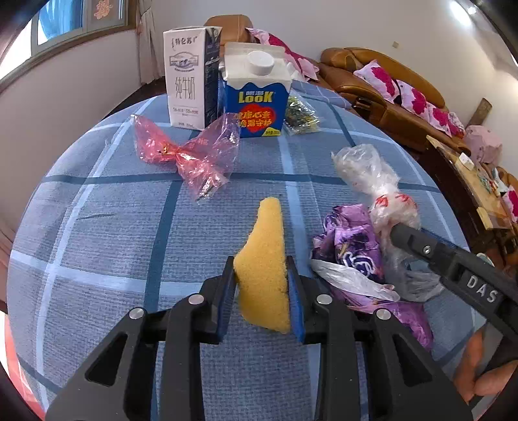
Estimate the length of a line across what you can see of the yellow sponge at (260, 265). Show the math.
Physical size ≈ 2.9 cm
Edge pixels: (234, 268), (285, 264)
Size in pixels = √((285 − 234)² + (268 − 264)²) = 51 px
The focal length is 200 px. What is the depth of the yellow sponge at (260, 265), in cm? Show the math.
Distance from the camera = focal length × physical size / size in pixels = 200 × 2.9 / 51 = 11.4 cm
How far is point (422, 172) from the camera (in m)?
0.237
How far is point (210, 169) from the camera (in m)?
0.153
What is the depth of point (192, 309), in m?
0.069
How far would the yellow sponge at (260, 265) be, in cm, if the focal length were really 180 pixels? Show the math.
Distance from the camera = focal length × physical size / size in pixels = 180 × 2.9 / 51 = 10.2 cm
